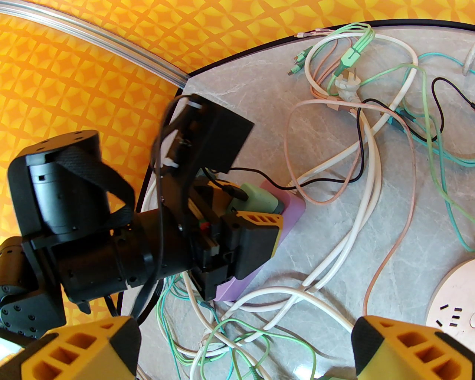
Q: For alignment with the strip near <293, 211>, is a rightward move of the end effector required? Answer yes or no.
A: Yes.
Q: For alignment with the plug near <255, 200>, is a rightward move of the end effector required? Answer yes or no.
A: Yes.
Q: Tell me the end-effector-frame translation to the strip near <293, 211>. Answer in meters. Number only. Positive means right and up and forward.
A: (0.053, -0.041, 0.169)
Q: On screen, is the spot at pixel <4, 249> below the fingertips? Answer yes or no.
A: No.
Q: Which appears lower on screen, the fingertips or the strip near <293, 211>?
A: The fingertips.
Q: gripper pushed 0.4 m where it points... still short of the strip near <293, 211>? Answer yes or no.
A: No.
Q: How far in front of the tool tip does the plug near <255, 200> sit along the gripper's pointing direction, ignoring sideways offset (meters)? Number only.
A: 0.149
